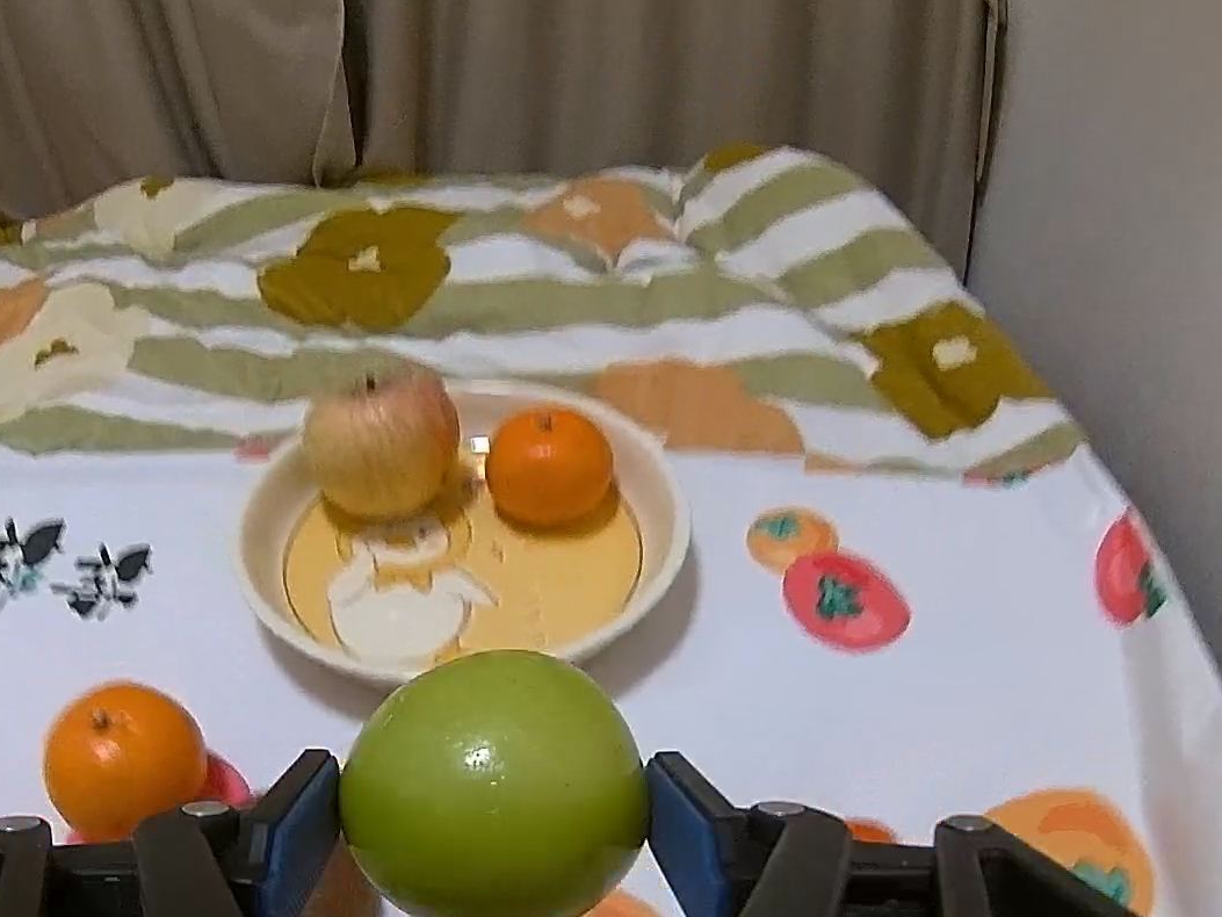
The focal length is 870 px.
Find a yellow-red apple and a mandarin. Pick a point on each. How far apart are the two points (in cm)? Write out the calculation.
Yellow-red apple: pixel (383, 439), depth ≈ 37.1 cm
Mandarin: pixel (549, 468), depth ≈ 38.2 cm
Difference in the image plane ≈ 7.3 cm
Depth difference = 38.2 − 37.1 = 1.1 cm
Distance = √(difference in the image plane² + depth difference²) = √(7.3² + 1.1²) = 7.4 cm
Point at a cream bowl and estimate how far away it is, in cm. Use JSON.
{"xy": [659, 557], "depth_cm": 36.0}
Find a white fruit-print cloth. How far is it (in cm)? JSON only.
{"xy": [880, 731], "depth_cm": 31.4}
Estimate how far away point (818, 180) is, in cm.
100.7
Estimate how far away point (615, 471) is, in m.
0.415
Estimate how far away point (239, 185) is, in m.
1.308
